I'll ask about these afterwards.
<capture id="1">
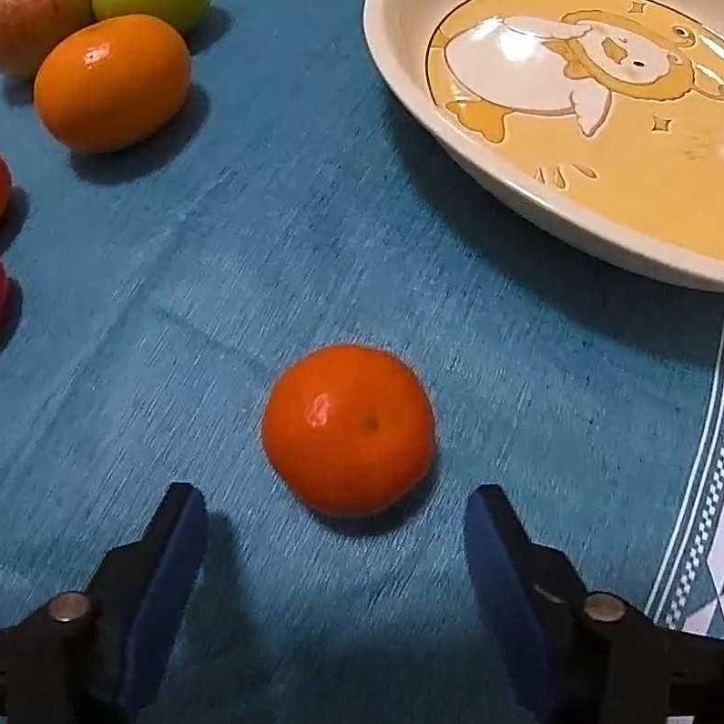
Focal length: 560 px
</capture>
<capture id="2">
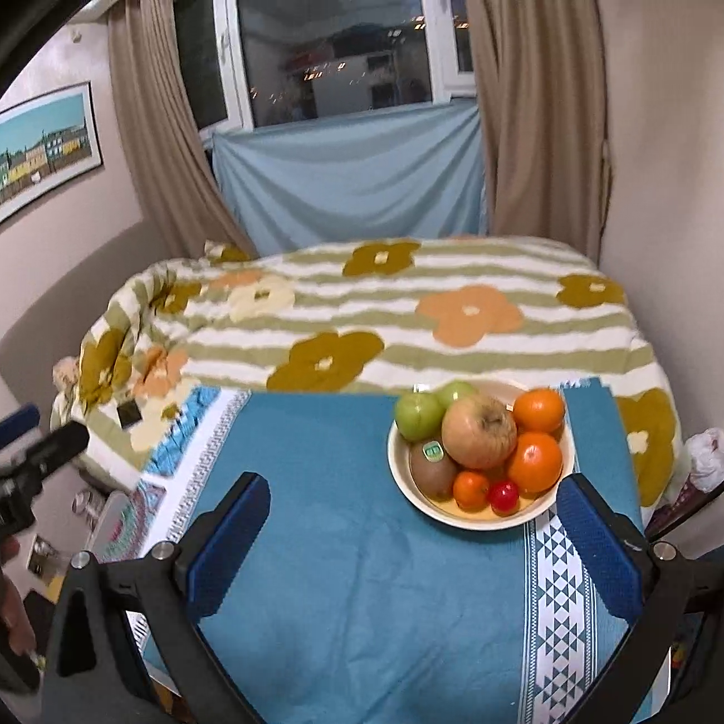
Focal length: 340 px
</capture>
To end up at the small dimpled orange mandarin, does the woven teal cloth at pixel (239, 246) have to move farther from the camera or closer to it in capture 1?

Closer

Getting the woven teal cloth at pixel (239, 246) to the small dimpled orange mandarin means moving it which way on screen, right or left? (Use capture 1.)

Right

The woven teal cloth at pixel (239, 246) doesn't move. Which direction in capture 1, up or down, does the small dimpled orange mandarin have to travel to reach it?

Up

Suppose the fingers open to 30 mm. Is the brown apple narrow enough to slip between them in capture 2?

No

